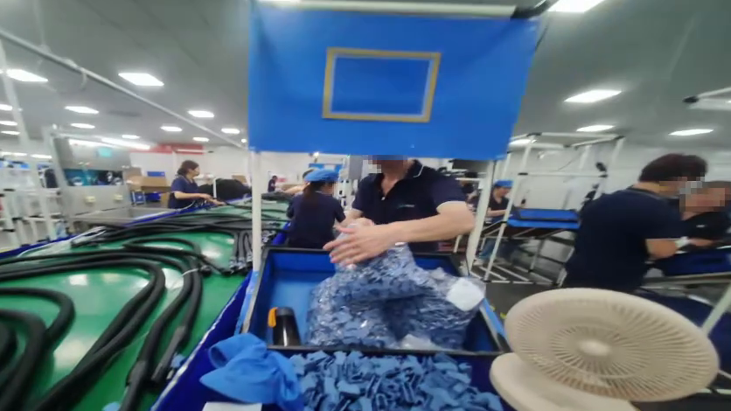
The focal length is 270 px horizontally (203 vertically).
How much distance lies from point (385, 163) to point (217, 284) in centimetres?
96.8

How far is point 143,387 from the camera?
0.40 metres

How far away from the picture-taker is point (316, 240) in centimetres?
203.3

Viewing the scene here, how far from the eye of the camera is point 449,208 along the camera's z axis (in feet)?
2.99

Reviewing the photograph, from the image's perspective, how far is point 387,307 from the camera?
763 mm

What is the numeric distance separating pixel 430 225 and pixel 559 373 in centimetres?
43.6

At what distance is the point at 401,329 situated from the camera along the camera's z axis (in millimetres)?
739

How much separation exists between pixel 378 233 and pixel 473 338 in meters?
0.47

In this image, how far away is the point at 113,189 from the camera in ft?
9.21

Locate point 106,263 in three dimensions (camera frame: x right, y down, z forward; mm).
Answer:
(-1388, 397, 1206)

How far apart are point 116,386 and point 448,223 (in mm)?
886

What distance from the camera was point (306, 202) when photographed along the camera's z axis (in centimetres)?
198.7

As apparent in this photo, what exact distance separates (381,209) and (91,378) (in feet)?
3.73

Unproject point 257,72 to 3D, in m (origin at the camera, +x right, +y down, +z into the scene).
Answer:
(-0.321, -0.509, 0.855)

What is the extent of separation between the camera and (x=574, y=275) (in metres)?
2.81

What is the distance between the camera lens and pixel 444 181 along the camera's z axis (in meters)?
1.14

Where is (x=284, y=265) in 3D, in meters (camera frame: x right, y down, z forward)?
(-0.299, 0.293, 0.963)

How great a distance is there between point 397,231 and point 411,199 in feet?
1.62
